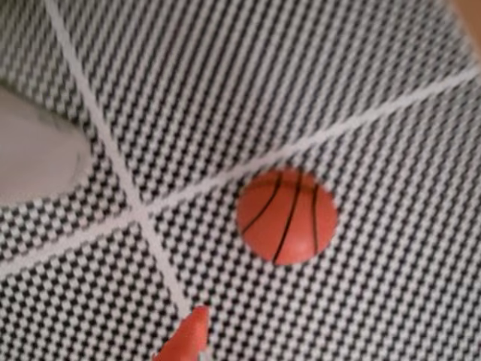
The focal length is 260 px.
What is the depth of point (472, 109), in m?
0.19
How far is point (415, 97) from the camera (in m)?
0.19
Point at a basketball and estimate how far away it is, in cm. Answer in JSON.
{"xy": [286, 210], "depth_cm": 13.8}
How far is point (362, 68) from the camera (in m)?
0.19
